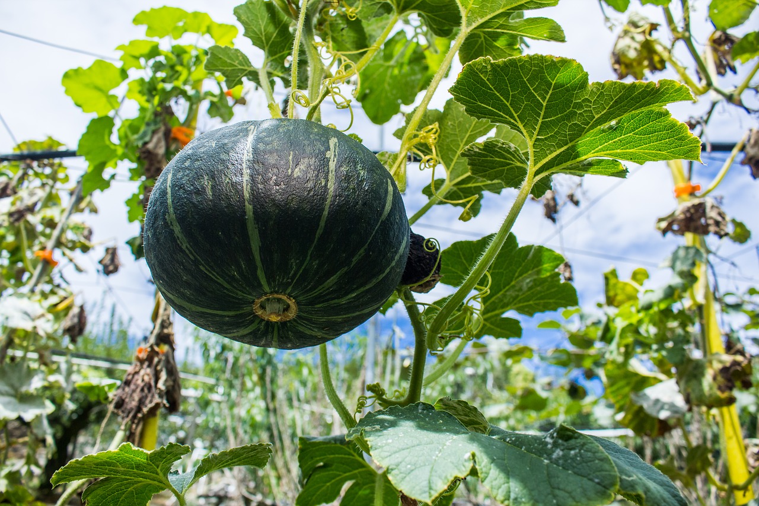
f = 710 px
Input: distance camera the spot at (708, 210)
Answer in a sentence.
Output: It's about 1123 millimetres away.
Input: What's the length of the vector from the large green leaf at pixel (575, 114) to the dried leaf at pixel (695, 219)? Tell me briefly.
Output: ~715 millimetres
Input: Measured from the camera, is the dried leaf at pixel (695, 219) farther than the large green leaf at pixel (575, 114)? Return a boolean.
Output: True
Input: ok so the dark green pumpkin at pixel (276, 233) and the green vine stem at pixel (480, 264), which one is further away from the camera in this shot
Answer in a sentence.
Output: The green vine stem, it's more distant.
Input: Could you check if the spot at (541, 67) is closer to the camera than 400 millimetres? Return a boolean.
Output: False
